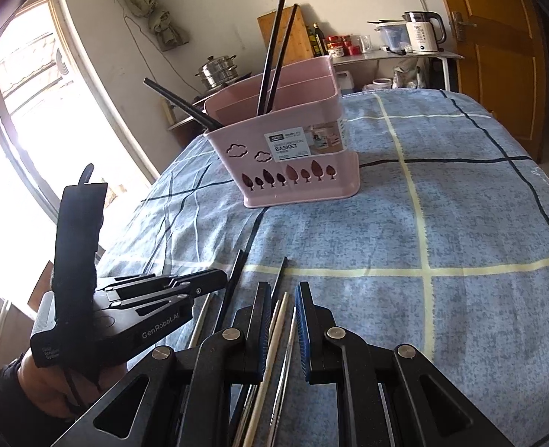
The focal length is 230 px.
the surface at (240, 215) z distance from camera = 28.2 cm
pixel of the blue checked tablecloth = (469, 205)
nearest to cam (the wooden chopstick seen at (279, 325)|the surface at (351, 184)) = the wooden chopstick seen at (279, 325)
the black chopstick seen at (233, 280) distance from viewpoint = 21.4 cm
